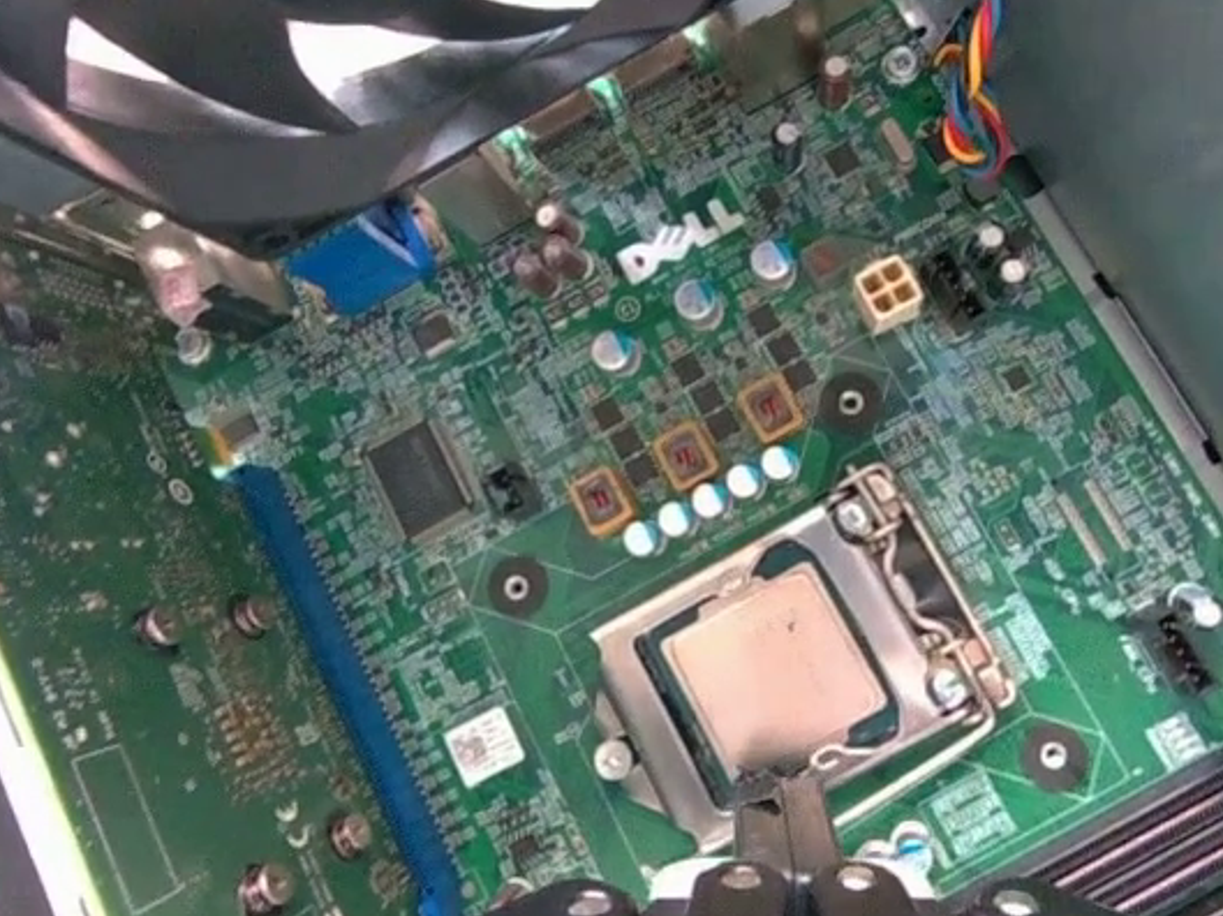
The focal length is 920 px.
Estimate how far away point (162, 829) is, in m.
0.12
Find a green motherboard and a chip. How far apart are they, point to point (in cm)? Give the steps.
Green motherboard: at (472, 438), depth ≈ 18.6 cm
Chip: at (421, 484), depth ≈ 18.5 cm
Gap in the image plane ≈ 1.4 cm
Depth gap = 18.6 - 18.5 = 0.1 cm
Straight-line distance = √(gap in the image plane² + depth gap²) = √(1.4² + 0.1²) = 1.4 cm
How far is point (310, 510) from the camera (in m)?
0.19
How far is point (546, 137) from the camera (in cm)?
19.0
